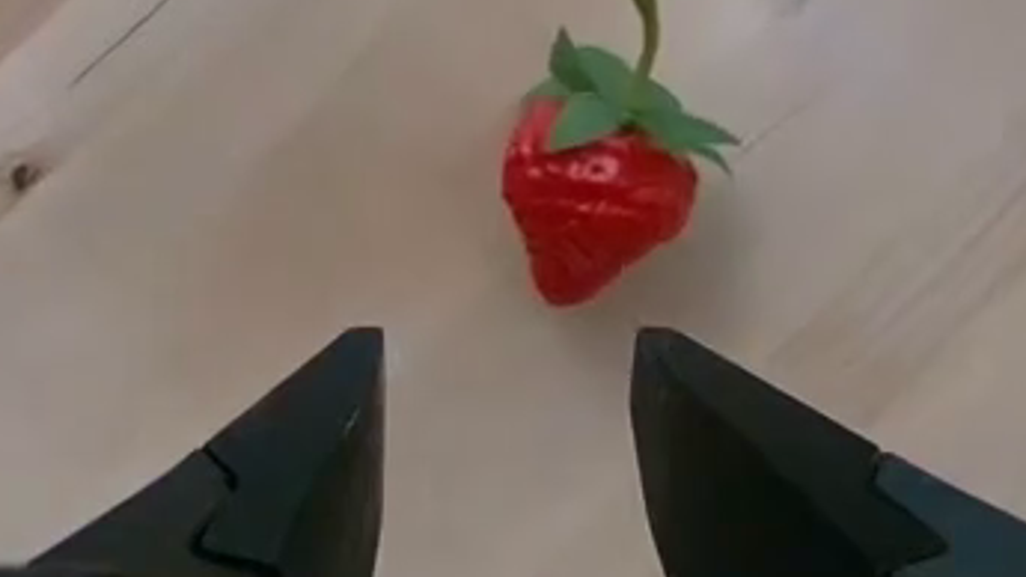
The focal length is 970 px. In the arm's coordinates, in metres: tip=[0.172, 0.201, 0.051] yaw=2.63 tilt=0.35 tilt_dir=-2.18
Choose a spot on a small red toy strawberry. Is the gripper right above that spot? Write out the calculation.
Small red toy strawberry: at (602, 188)
Spot straight below the gripper: (483, 318)
Gap right in the picture ≈ 0.017 m
Gap up in the picture ≈ 0.022 m
Picture right, in the arm's axes = (cos(yaw), sin(yaw)) = (cos(2.63), sin(2.63)) = (-0.872, 0.490)
Picture up, in the arm's axes = (-sin(yaw), cos(yaw)) = (-0.490, -0.872)
Move = gap right × picture right + gap up × picture up = 0.017 × (-0.872, 0.490) + 0.022 × (-0.490, -0.872) = (-0.026, -0.011) m
New position = tip + move = (0.172, 0.201) + (-0.026, -0.011) = (0.146, 0.190) m
Length of the move = √((-0.026)² + (-0.011)²) = 0.028 m
Lined up (within 0.02 m)? 0.028 ≥ 0.02, so no
